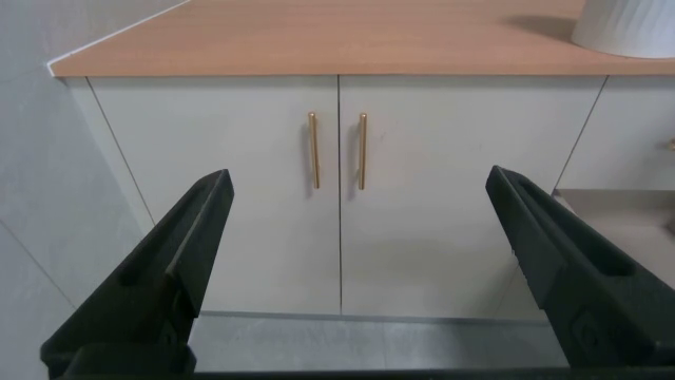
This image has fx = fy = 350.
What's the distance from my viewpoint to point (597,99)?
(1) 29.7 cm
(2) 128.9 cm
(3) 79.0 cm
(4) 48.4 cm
(4) 48.4 cm
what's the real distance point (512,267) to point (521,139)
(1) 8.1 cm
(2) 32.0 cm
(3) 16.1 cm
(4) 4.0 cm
(2) 32.0 cm
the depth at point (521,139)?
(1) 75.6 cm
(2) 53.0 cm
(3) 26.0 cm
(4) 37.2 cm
(2) 53.0 cm
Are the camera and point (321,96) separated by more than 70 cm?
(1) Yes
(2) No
(2) No
